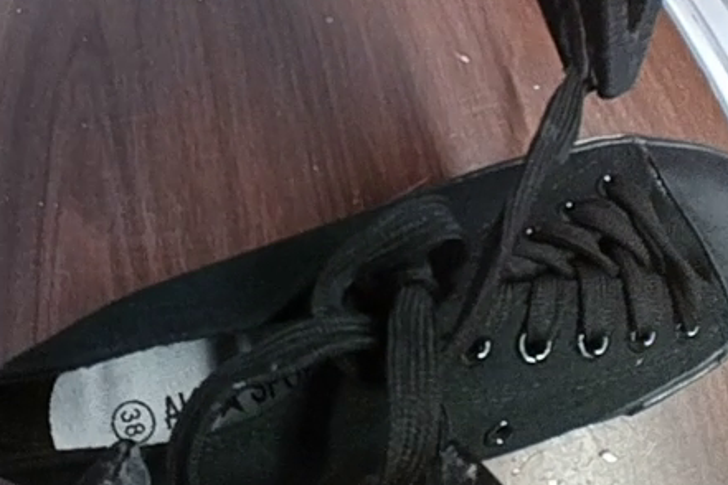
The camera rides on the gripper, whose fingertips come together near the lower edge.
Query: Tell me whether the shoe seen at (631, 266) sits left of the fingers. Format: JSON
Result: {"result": false}
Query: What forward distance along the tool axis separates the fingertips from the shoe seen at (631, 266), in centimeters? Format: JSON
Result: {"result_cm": 4.0}
